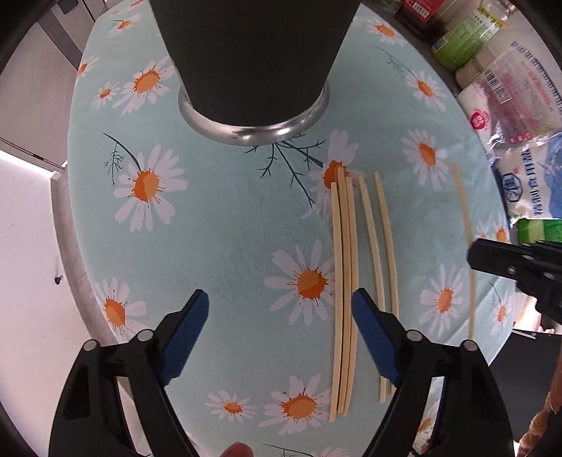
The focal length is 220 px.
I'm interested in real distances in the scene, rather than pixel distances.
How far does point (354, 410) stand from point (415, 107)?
0.944 ft

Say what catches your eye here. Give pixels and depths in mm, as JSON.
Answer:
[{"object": "black utensil holder", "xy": [256, 60], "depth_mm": 71}]

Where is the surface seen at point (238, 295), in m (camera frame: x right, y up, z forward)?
(-0.028, -0.038, 0.132)

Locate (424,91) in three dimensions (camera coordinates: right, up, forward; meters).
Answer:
(0.157, 0.159, 0.162)

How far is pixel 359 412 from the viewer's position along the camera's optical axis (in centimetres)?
13.7

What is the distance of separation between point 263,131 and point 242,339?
13.9 centimetres

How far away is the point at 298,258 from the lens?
13.8cm

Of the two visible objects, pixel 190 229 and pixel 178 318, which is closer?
pixel 178 318

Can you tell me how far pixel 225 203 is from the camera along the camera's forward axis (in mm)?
134

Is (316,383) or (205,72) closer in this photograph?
(205,72)

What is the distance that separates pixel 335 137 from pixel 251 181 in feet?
0.231

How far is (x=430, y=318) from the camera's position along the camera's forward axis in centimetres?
14.8

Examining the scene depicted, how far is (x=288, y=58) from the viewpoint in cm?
7.3

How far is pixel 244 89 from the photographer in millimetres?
91

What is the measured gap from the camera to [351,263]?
14.0 centimetres

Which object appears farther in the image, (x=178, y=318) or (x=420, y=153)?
(x=420, y=153)

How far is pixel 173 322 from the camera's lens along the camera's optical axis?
76mm

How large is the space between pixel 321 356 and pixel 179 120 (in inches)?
7.97
